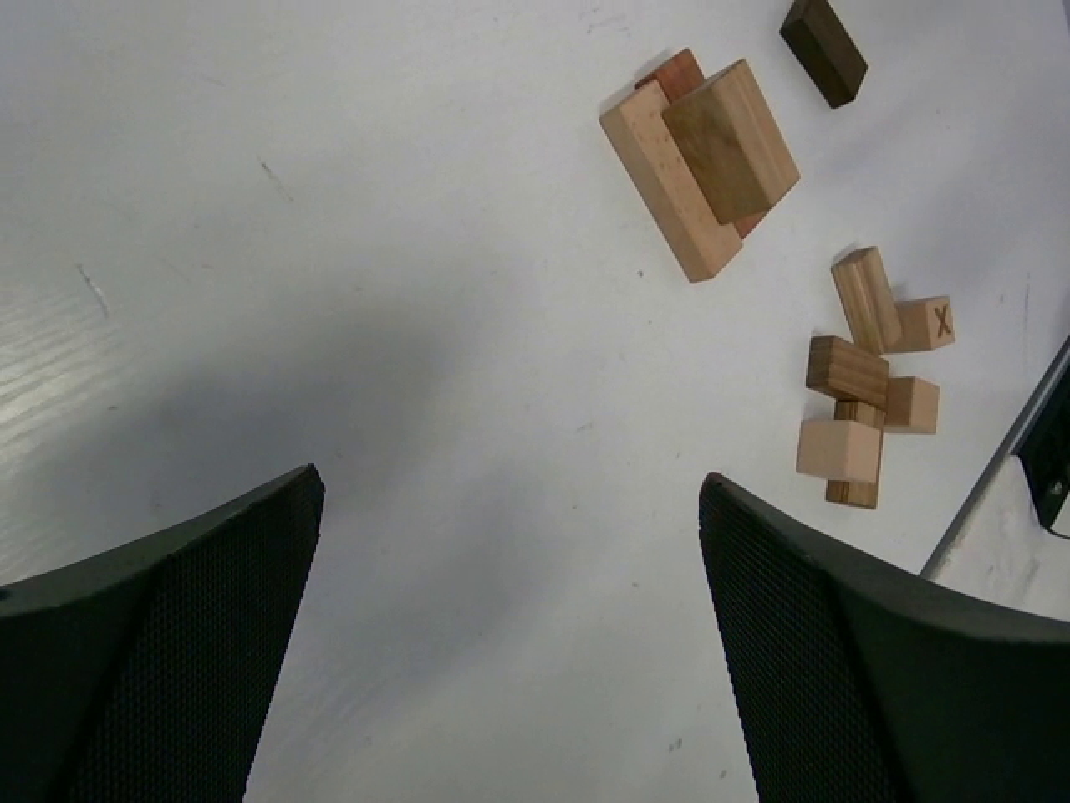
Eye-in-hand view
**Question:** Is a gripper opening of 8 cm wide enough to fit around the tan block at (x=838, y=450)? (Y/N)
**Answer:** Y.

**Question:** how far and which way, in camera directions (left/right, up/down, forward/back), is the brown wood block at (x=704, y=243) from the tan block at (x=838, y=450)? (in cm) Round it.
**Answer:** 8 cm left, 10 cm up, 4 cm back.

